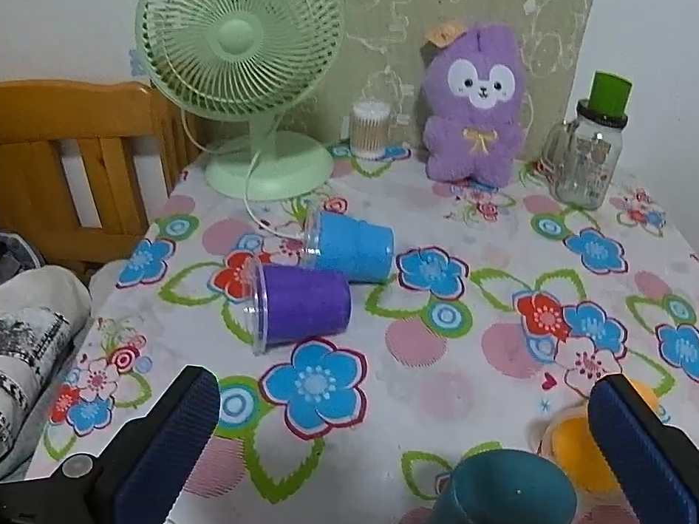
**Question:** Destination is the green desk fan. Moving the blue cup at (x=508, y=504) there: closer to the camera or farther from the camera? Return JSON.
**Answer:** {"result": "farther"}

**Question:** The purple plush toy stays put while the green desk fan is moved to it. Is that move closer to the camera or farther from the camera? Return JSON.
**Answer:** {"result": "farther"}

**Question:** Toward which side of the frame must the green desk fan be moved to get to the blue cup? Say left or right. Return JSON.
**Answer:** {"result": "right"}

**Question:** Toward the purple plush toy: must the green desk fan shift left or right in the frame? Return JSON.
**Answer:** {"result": "right"}

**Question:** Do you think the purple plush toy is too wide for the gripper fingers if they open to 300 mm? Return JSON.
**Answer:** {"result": false}

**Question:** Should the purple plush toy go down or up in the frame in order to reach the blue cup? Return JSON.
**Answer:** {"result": "down"}

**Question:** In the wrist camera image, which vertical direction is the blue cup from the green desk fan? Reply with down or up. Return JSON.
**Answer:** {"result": "down"}

